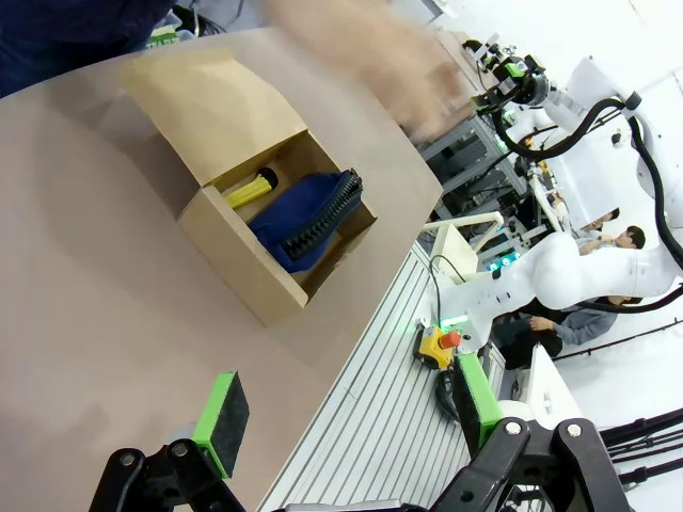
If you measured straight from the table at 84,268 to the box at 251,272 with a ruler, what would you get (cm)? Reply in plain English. Straight-line distance, the table at 84,268 to the box at 251,272: 19.5 centimetres.
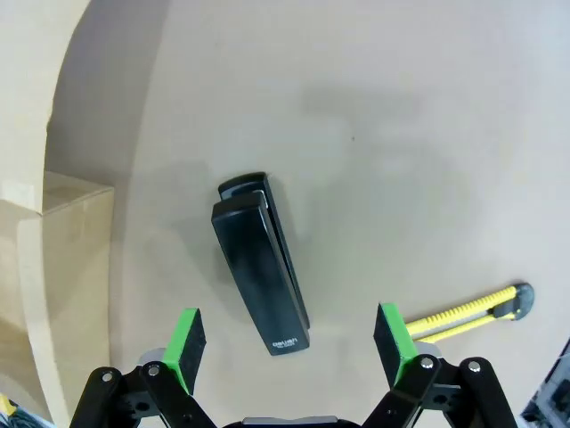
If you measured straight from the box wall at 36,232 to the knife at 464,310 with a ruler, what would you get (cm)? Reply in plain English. Straight-line distance, the box wall at 36,232 to the knife at 464,310: 29.7 centimetres.
